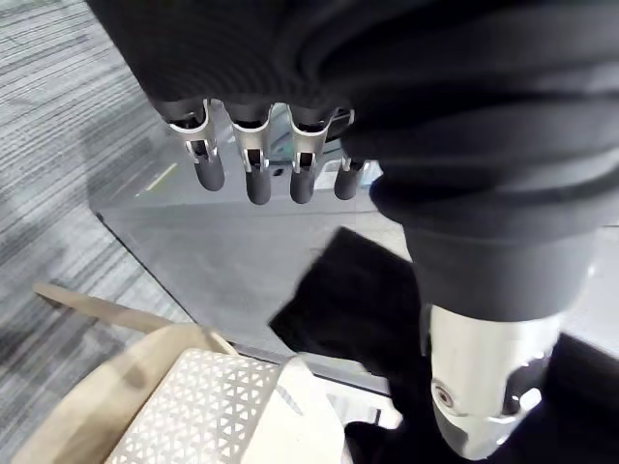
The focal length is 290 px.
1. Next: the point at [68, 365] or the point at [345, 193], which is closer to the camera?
The point at [345, 193]
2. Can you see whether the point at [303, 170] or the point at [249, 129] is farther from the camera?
The point at [303, 170]
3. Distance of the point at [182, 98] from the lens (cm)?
8.2cm
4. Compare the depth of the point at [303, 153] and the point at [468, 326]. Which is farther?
The point at [303, 153]
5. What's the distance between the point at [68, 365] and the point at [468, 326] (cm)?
78.7cm
